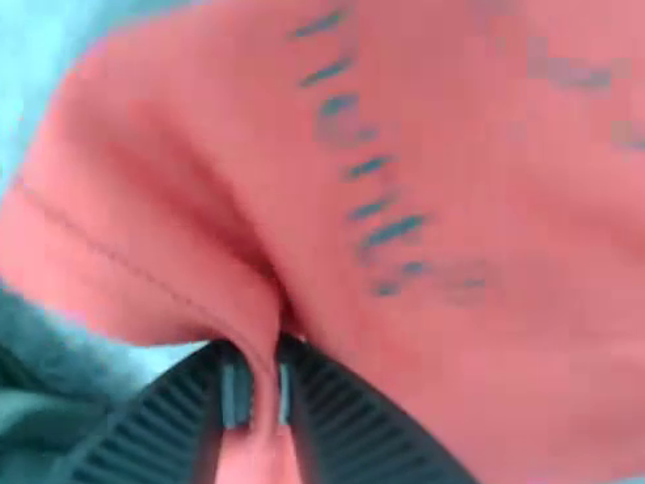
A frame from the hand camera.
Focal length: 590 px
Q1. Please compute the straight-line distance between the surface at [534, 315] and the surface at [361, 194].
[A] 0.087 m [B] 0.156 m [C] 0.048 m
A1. C

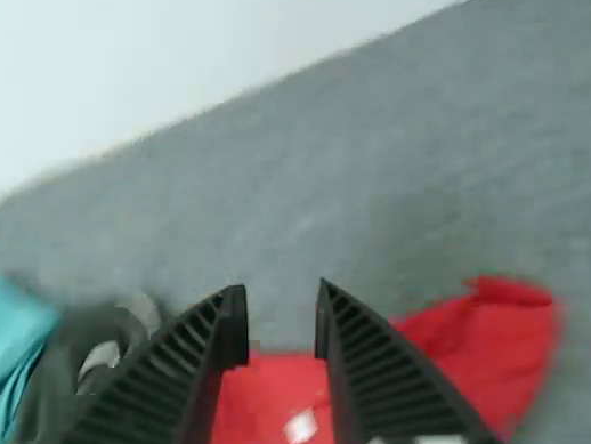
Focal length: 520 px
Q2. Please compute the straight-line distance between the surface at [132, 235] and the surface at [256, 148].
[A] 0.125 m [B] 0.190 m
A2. A

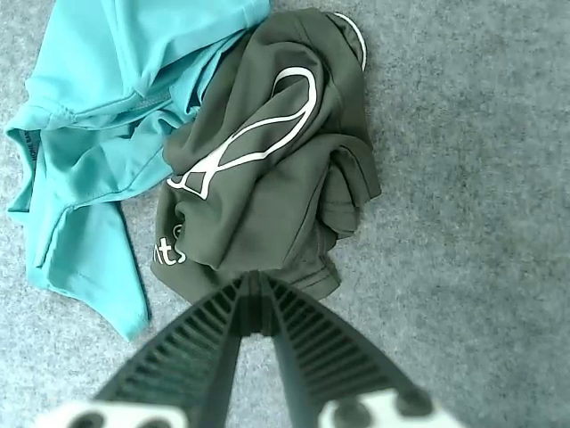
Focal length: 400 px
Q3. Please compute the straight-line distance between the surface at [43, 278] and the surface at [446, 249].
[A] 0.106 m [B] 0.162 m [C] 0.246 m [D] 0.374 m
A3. C

